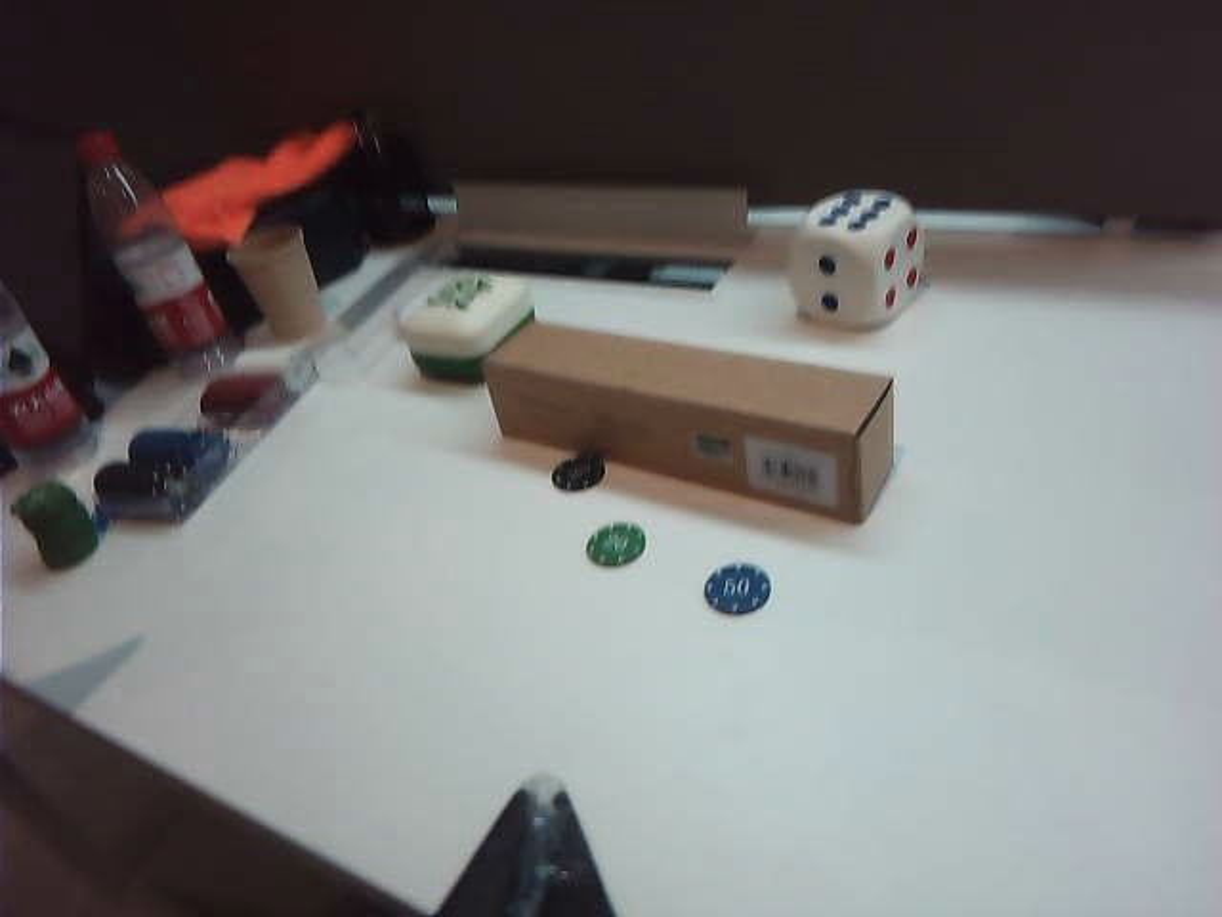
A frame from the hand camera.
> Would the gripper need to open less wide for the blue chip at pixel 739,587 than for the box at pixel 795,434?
yes
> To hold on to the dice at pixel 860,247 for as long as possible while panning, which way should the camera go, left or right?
right
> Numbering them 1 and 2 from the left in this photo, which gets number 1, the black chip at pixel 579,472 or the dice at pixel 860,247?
the black chip
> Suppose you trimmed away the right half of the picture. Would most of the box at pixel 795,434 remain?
no
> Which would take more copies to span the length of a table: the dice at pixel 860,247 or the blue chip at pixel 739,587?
the blue chip
